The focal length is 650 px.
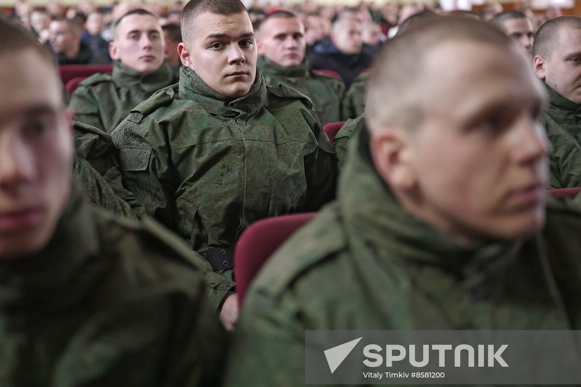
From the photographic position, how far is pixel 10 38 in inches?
32.6

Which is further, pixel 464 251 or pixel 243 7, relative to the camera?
pixel 243 7

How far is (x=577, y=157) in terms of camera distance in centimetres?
230

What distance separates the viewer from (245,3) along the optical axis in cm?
1838

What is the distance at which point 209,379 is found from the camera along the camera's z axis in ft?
3.09

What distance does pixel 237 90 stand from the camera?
2.17 meters

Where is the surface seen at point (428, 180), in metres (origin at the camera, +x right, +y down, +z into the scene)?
(0.19, -0.02, 0.89)

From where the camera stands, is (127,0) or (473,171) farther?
(127,0)

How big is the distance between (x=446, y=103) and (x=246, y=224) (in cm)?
130

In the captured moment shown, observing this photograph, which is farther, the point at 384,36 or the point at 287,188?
the point at 384,36

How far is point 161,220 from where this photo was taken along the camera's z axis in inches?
83.5

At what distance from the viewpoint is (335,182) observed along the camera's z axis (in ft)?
7.41

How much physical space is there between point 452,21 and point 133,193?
133 centimetres

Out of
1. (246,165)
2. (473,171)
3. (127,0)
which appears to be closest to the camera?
(473,171)

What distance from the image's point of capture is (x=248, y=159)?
2099mm

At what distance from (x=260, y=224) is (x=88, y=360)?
54cm

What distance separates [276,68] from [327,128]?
5.07ft

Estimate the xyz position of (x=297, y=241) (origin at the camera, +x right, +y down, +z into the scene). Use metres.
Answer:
(0.01, 0.07, 1.00)

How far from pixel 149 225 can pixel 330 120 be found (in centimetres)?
293

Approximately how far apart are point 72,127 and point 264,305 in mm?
1216

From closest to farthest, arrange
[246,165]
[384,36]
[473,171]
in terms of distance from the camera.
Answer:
[473,171]
[246,165]
[384,36]

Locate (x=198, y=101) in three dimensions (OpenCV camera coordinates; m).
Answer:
(-0.31, -0.31, 2.17)

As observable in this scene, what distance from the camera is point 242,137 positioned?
211 centimetres
